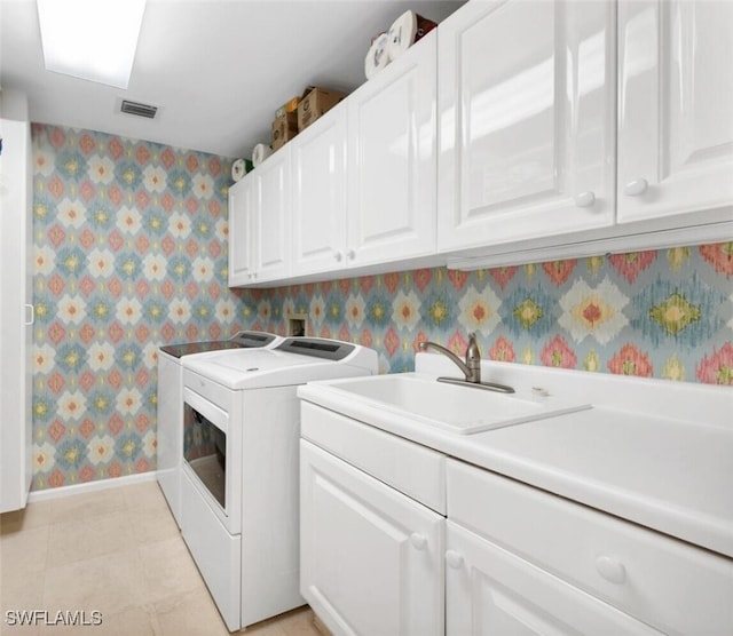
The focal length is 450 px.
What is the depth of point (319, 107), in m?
2.17
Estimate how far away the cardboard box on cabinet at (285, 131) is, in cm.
239.5
